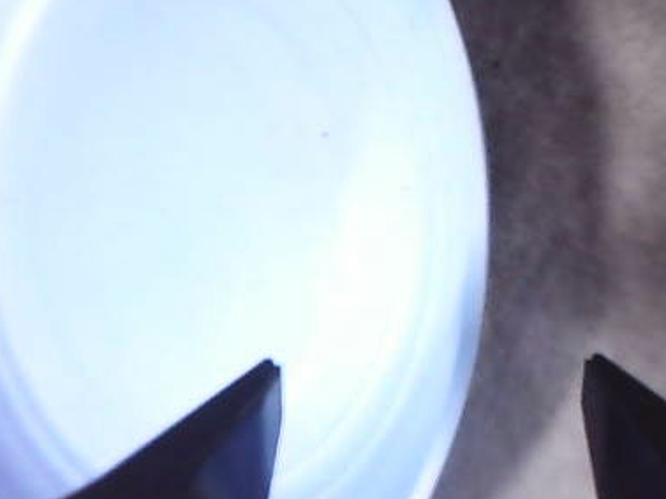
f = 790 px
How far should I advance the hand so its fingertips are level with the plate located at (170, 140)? 7.9 cm.
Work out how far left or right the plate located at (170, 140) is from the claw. 6.3 cm to the left.
